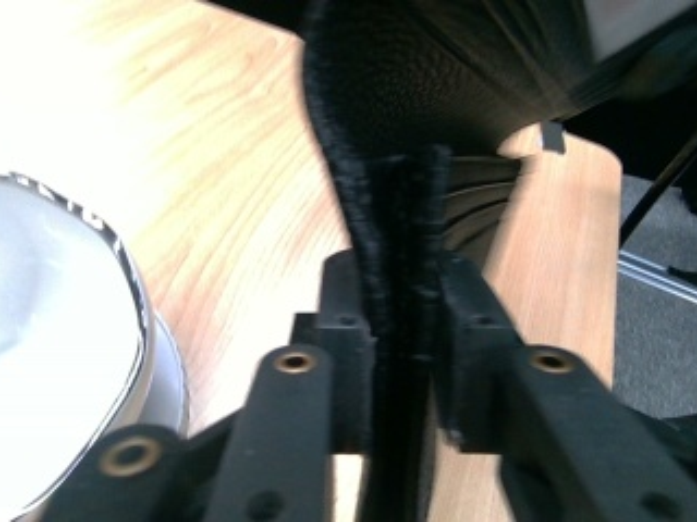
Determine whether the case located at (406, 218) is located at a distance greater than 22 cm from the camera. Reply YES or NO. NO
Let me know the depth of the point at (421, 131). About 9.1 cm.
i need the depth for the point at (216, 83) Roughly 40.6 cm from the viewpoint.
